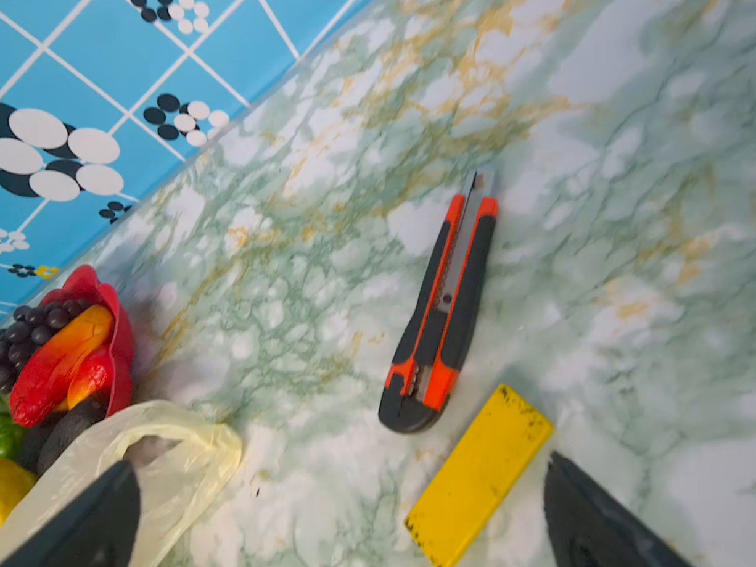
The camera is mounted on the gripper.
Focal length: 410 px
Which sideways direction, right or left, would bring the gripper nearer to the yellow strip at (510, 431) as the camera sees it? Right.
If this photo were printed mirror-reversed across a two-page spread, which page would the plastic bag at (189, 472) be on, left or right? Right.
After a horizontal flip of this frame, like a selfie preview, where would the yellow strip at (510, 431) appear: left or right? Left.
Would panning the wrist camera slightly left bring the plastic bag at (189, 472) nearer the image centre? Yes.
